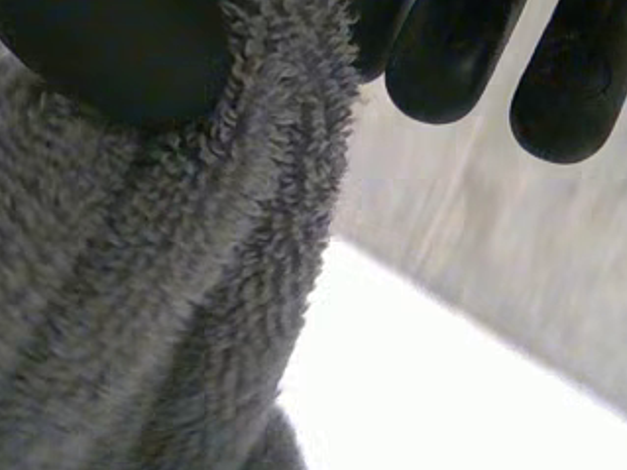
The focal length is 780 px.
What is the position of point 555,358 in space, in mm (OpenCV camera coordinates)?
(200, 101, 653)

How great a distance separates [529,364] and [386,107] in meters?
0.26

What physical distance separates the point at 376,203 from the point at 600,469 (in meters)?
0.30

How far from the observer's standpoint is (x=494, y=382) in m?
0.61

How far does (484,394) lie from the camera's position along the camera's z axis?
0.59 meters

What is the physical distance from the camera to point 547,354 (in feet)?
2.16

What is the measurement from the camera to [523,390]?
61.1 centimetres

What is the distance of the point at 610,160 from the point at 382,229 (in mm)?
219

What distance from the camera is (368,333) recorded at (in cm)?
61.3

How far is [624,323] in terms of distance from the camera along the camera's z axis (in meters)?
0.62

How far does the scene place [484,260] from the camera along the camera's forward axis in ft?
2.22

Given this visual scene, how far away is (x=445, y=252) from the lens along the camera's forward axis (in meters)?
0.70

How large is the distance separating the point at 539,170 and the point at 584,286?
100 mm

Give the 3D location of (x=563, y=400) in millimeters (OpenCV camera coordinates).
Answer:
(195, 127, 619)

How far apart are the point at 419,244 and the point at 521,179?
0.12 metres

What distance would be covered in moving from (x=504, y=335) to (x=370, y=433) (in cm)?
22.9

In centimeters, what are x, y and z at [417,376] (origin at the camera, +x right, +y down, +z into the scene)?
(7.6, 10.2, 57.9)

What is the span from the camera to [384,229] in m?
0.73
